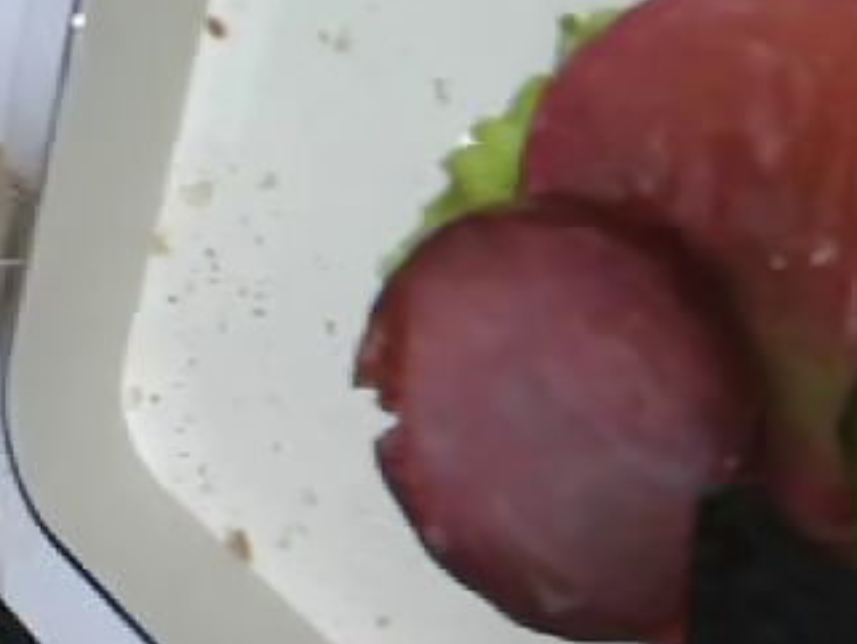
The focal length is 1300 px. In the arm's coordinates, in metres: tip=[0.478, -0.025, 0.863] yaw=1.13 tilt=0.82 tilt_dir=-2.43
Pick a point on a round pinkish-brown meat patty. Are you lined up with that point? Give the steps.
Round pinkish-brown meat patty: at (559, 415)
Where the gripper would land, going straight down: (636, 486)
Offset right in the image: about -0.010 m
Offset up in the image: about 0.007 m
Image right, in the arm's axes = (cos(yaw), sin(yaw)) = (cos(1.13), sin(1.13)) = (0.427, 0.904)
Image up, in the arm's axes = (-sin(yaw), cos(yaw)) = (-0.904, 0.427)
Move = offset right * image right + offset up * image up = -0.010 * (0.427, 0.904) + 0.007 * (-0.904, 0.427) = (-0.011, -0.006) m
New position = tip + move = (0.478, -0.025) + (-0.011, -0.006) = (0.467, -0.031) m
Distance to move = sqrt((-0.011)^2 + (-0.006)^2) = 0.013 m
Lined up (within 0.02 m)? 0.013 < 0.02, so yes
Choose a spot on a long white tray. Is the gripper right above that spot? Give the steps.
Long white tray: at (129, 300)
Where the gripper would land, going straight down: (636, 486)
Offset right in the image: about -0.141 m
Offset up in the image: about 0.006 m
Image right, in the arm's axes = (cos(yaw), sin(yaw)) = (cos(1.13), sin(1.13)) = (0.427, 0.904)
Image up, in the arm's axes = (-sin(yaw), cos(yaw)) = (-0.904, 0.427)
Move = offset right * image right + offset up * image up = -0.141 * (0.427, 0.904) + 0.006 * (-0.904, 0.427) = (-0.066, -0.125) m
New position = tip + move = (0.478, -0.025) + (-0.066, -0.125) = (0.412, -0.150) m
Distance to move = sqrt((-0.066)^2 + (-0.125)^2) = 0.141 m
Lined up (within 0.02 m)? 0.141 >= 0.02, so no
